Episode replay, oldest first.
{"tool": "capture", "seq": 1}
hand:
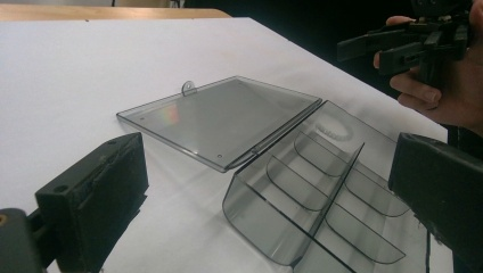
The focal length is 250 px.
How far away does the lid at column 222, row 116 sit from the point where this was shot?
It's about 27.4 cm away.
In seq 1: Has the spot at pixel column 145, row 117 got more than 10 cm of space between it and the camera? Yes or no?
Yes
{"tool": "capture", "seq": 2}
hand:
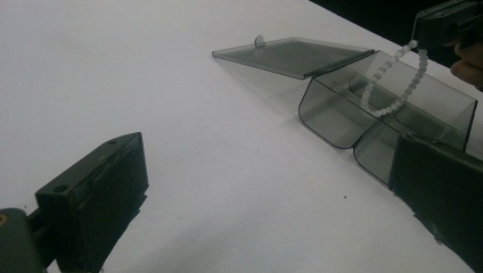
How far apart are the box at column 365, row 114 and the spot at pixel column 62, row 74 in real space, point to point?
My estimate is 24.7 cm.
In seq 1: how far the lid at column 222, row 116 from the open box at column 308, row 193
Close to 12.0 cm.
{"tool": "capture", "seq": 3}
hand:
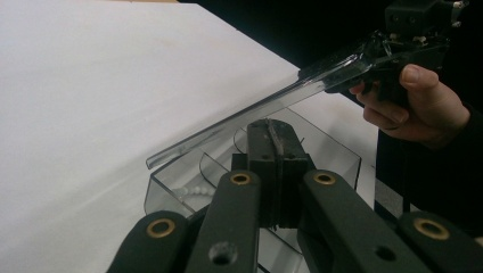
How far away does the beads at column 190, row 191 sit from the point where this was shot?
Maybe 19.9 cm.
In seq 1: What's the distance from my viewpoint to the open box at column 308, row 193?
Close to 22.5 cm.
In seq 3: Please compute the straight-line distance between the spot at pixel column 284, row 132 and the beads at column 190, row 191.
Approximately 13.9 cm.
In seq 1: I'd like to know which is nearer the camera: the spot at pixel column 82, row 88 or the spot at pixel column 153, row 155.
I'd say the spot at pixel column 153, row 155.
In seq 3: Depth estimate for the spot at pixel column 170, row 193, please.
I'd estimate 14.1 cm.
